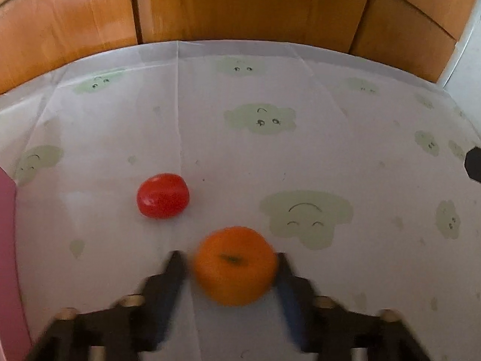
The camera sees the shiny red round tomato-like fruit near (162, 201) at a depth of 124mm.
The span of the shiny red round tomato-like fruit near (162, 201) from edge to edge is 31mm.
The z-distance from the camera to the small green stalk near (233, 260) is 99mm.
